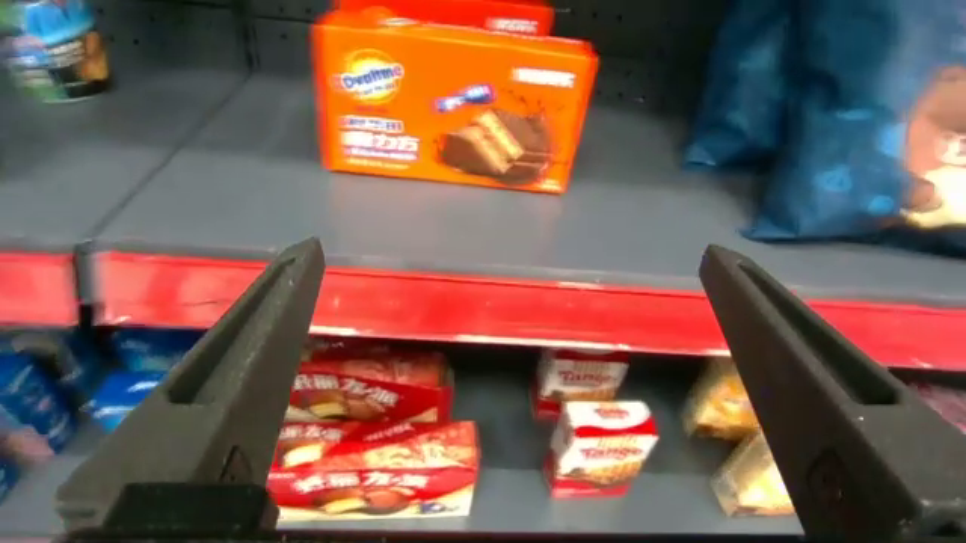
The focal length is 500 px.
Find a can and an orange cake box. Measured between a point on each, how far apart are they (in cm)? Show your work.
Can: pixel (55, 53), depth ≈ 38.1 cm
Orange cake box: pixel (450, 104), depth ≈ 33.6 cm
Gap across the image ≈ 31.3 cm
Depth gap = 38.1 − 33.6 = 4.5 cm
Total distance = √(gap across the image² + depth gap²) = √(31.3² + 4.5²) = 31.6 cm
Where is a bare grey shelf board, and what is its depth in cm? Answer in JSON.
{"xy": [243, 195], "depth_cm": 31.4}
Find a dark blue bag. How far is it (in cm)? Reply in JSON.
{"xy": [740, 121], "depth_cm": 42.3}
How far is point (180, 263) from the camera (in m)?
0.273
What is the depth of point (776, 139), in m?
0.412
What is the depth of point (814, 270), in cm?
32.5
